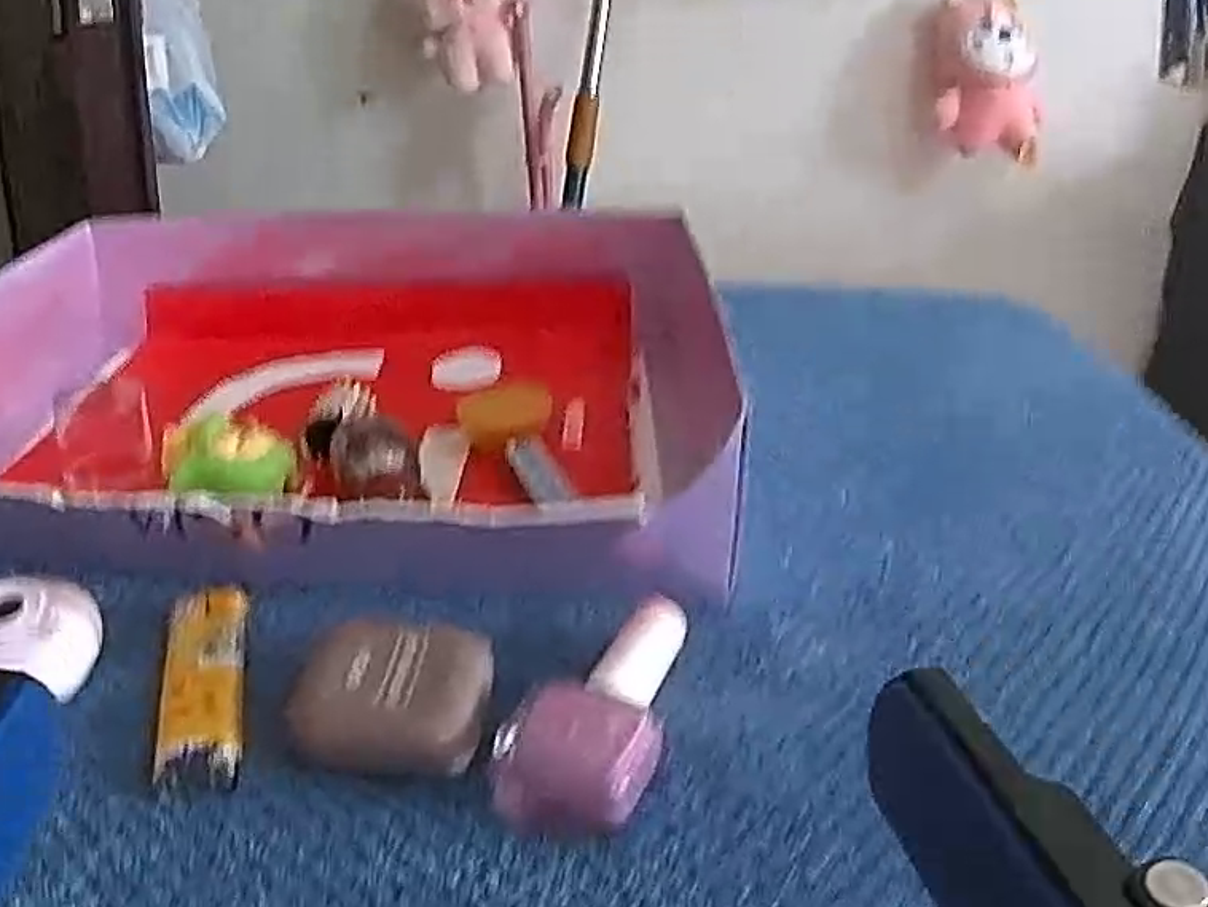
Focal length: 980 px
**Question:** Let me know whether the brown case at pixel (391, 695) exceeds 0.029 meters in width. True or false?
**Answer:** true

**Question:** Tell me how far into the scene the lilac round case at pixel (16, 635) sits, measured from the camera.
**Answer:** roughly 24.7 centimeters

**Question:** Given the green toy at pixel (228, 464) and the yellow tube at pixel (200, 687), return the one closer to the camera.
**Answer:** the yellow tube

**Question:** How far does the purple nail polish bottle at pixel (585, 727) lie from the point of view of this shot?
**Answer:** roughly 21.7 centimeters

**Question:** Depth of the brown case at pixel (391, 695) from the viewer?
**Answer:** roughly 23.3 centimeters

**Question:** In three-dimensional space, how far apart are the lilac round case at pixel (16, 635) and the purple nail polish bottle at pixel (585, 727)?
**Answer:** roughly 15.6 centimeters

